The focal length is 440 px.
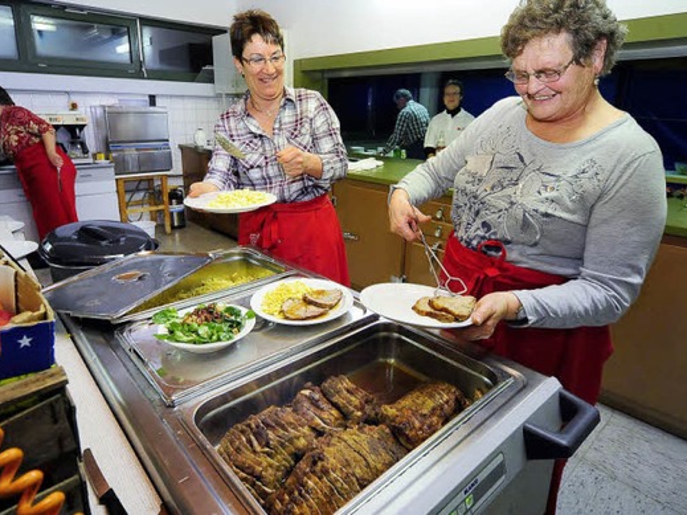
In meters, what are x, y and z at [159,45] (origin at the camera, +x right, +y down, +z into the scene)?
(-2.42, -2.79, 5.63)

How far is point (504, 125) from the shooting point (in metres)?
1.28

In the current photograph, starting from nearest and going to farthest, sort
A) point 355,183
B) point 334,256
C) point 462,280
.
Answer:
1. point 462,280
2. point 334,256
3. point 355,183

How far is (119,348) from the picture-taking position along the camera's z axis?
102 cm

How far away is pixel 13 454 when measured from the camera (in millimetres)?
403

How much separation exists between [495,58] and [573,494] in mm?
2776

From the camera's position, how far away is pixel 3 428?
1.41ft

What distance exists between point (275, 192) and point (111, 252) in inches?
27.4

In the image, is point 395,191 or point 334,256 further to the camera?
point 334,256

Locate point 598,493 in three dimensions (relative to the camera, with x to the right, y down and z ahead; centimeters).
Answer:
(106, 98, 193)

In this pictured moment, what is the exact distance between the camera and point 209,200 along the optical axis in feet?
5.30

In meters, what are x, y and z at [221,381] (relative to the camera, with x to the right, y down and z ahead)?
(-0.26, 0.26, 0.91)

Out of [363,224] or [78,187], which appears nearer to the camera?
[363,224]

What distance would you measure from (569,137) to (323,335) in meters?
0.79

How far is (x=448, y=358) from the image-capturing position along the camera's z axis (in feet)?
3.55

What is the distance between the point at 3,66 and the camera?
4.55 meters

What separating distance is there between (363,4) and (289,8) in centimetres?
132

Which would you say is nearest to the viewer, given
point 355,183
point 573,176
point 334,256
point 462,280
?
point 573,176

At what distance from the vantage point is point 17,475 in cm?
46

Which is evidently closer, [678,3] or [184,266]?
[184,266]

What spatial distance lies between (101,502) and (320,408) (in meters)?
0.44

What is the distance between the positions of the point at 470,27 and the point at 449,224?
60.2 inches

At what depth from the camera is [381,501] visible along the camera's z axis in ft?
2.13
